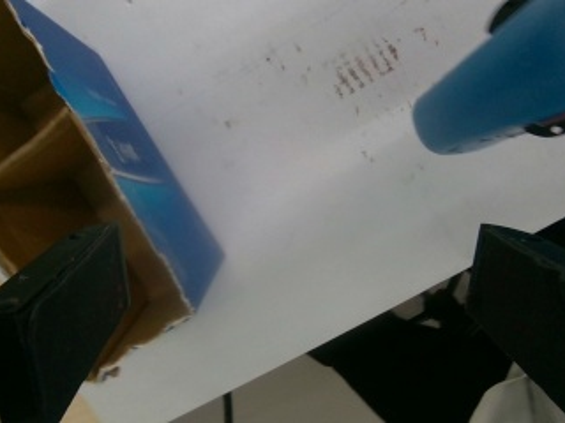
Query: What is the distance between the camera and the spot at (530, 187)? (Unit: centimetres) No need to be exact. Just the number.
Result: 41
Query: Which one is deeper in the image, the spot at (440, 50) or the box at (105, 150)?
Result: spot at (440, 50)
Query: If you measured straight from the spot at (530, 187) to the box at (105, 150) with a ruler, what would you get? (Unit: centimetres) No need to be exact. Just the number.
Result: 41
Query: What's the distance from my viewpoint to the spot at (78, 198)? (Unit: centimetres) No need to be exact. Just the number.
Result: 37
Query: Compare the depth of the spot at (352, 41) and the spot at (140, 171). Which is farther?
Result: spot at (352, 41)
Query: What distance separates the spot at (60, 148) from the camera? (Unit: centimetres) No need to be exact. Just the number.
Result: 27
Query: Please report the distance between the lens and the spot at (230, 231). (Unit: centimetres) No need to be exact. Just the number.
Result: 40
